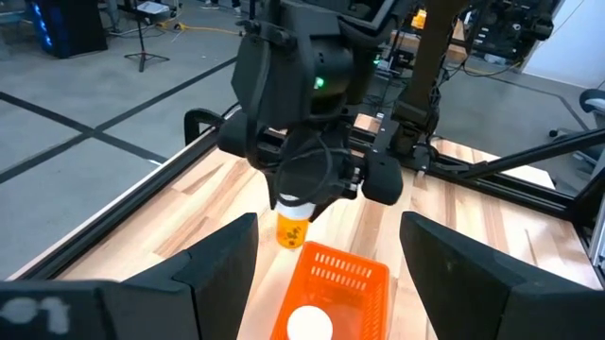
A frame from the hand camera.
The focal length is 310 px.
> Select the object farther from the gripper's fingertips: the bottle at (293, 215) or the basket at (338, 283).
basket
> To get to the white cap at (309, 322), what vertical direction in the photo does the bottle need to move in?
down
